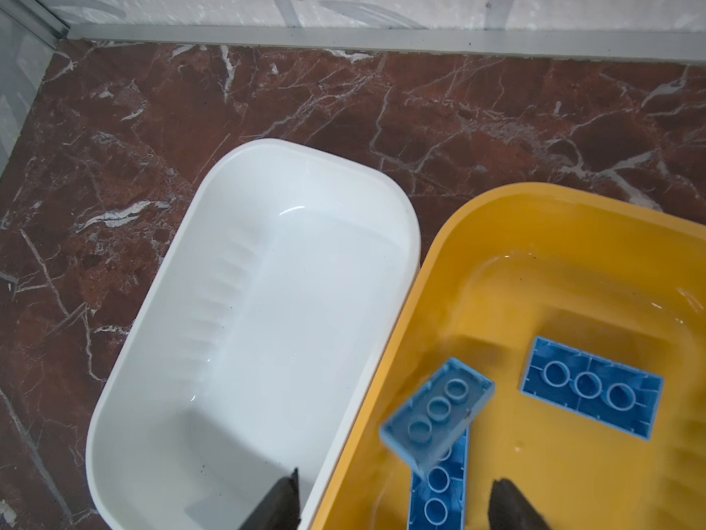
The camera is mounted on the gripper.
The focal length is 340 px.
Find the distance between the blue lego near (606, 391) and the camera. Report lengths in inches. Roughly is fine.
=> approx. 7 in
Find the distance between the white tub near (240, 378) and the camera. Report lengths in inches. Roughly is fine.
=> approx. 11 in
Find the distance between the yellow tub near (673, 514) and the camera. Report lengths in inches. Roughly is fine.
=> approx. 7 in
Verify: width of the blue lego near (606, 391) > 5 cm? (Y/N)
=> N
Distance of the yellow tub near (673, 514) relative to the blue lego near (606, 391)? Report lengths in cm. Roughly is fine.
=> approx. 6 cm
